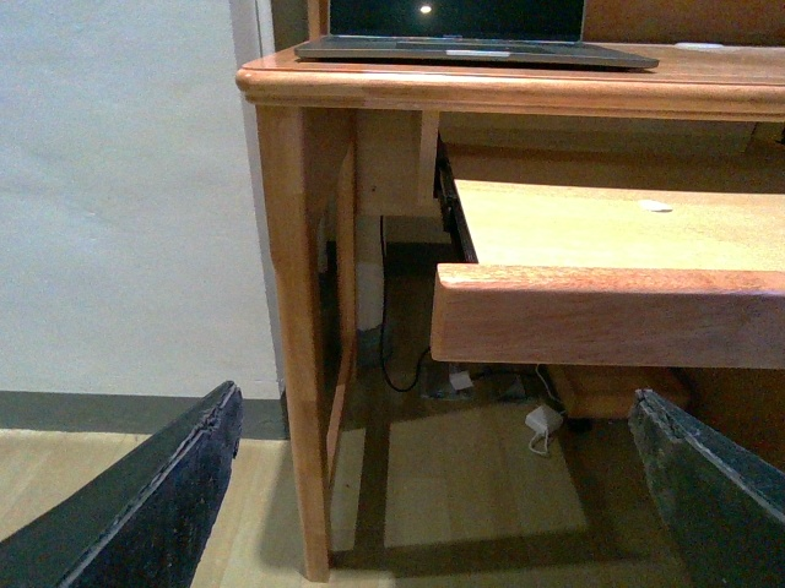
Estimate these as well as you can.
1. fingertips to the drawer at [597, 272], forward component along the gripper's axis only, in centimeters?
Roughly 12.5 cm.
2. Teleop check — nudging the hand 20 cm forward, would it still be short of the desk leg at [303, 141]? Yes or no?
Yes.
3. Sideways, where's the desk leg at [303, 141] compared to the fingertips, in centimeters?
Left 8.0 cm.
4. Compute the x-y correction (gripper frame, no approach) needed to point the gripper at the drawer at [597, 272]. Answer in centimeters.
Right 8.7 cm; down 3.2 cm.
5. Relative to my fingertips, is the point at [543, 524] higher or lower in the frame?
Lower.
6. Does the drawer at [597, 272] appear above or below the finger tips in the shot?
Above.
